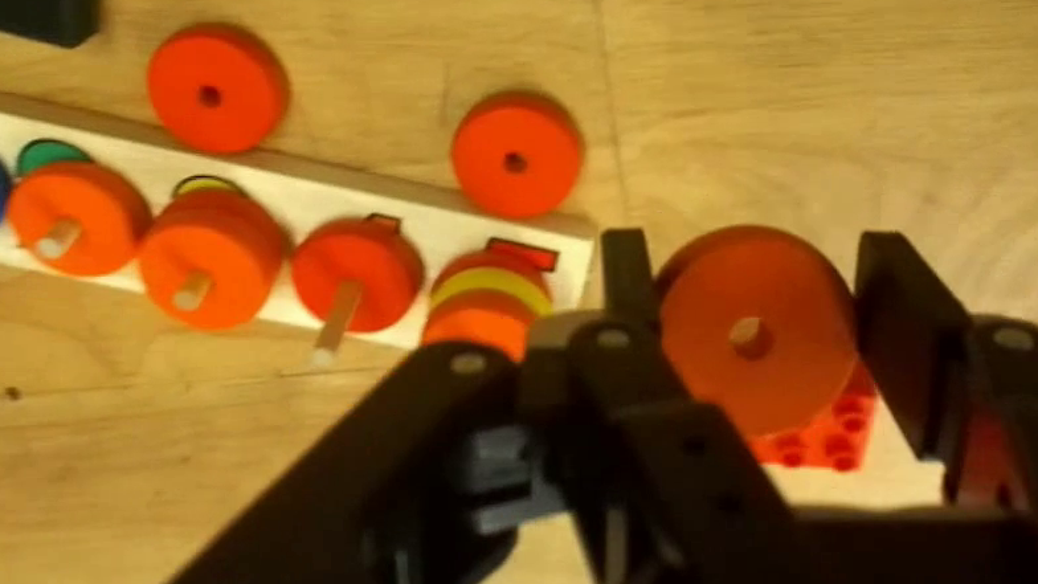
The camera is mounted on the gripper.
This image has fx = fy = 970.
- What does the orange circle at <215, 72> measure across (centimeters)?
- ~3.6 cm
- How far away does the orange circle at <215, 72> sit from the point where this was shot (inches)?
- ~10.5 in
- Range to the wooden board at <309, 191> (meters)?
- ~0.281 m
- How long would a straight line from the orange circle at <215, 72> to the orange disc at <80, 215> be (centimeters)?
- ~5.8 cm
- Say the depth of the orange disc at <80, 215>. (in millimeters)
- ~275 mm
